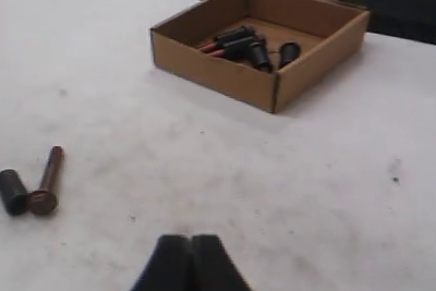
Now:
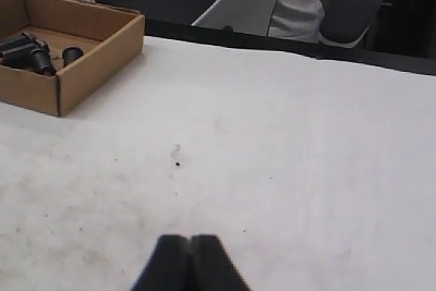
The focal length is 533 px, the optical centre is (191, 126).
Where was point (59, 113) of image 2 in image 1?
[273, 110]
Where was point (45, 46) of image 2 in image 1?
[263, 39]
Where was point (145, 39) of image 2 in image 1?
[366, 36]
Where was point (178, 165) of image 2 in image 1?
[395, 180]
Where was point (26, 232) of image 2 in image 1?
[239, 227]
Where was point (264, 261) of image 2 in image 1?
out of view
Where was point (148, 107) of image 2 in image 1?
[364, 112]
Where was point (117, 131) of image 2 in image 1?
[330, 134]
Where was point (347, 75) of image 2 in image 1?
out of view
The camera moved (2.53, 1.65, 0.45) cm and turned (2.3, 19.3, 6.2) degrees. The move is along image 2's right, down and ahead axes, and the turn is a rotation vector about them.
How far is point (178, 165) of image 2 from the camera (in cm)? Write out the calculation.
Match in image 1: (395, 180)
Lens distortion: small
Corrected for the turn = (395, 180) rotated by (-2.3, -19.3, -6.2) degrees = (212, 186)
Disparity in x = 212 - 178 = 34 px
Pixels from centre = 212 - 191 = 21 px
Depth = (focal length * move right - pixels from centre * move ahead) / disparity = (533 * 2.53 - 21 * 0.45) / 34 = (1348.49 - 9.45) / 34 = 1339.04 / 34 = 39.4 cm
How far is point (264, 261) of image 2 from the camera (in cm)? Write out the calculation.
Match in image 1: out of view, so can't triangulate
Estimated depth ≈ 32.8 cm
